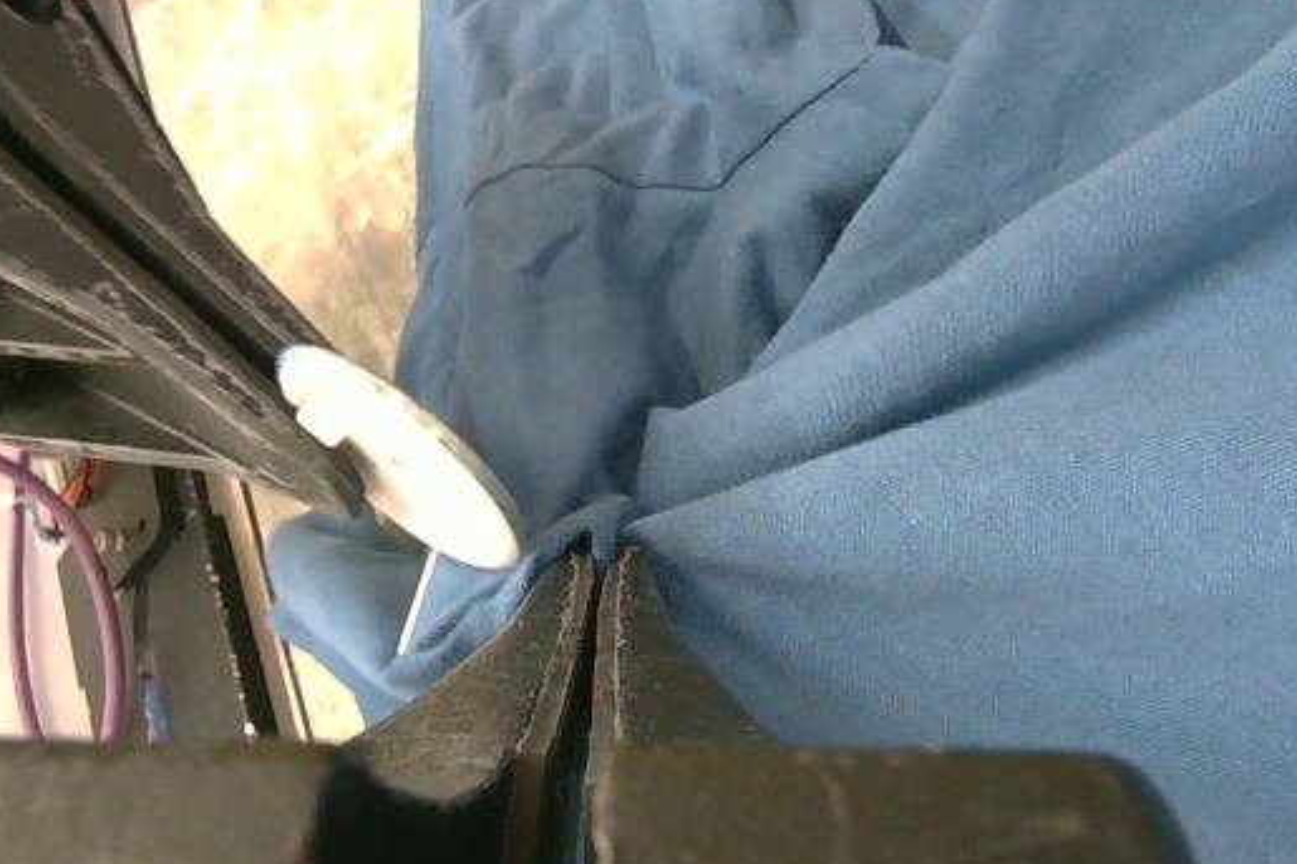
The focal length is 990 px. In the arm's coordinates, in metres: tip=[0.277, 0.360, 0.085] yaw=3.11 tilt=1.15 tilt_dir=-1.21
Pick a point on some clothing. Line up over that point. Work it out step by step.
Clothing: at (955, 290)
Spot straight below the gripper: (674, 573)
Gap right in the image ~ 0.045 m
Gap up in the image ~ 0.040 m
Image right, in the arm's axes = (cos(yaw), sin(yaw)) = (cos(3.11), sin(3.11)) = (-1.000, 0.032)
Image up, in the arm's axes = (-sin(yaw), cos(yaw)) = (-0.032, -1.000)
Move = gap right * image right + gap up * image up = 0.045 * (-1.000, 0.032) + 0.040 * (-0.032, -1.000) = (-0.046, -0.039) m
Target = tip + move = (0.277, 0.360) + (-0.046, -0.039) = (0.231, 0.321) m
Length of the move = sqrt((-0.046)**2 + (-0.039)**2) = 0.060 m
Lined up before the move (within 0.02 m)? 0.060 >= 0.02, so no
